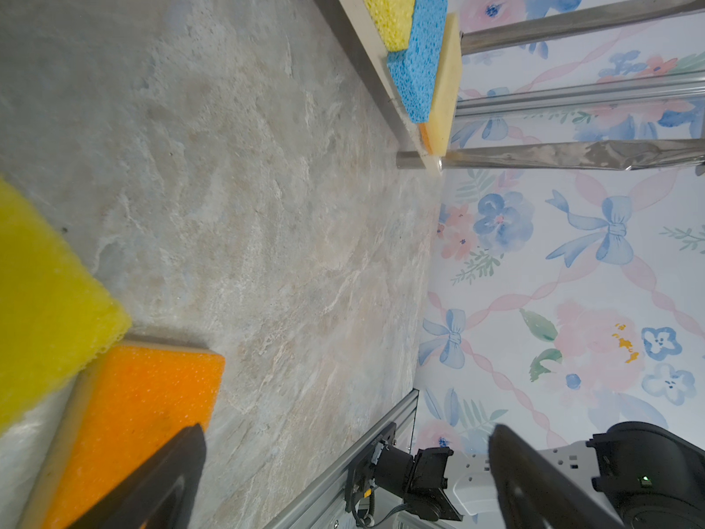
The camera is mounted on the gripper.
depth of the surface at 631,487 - 28cm
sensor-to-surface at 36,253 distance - 11cm
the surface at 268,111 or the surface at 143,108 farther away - The surface at 268,111
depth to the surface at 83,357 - 12cm
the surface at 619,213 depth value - 66cm
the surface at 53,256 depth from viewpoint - 11cm
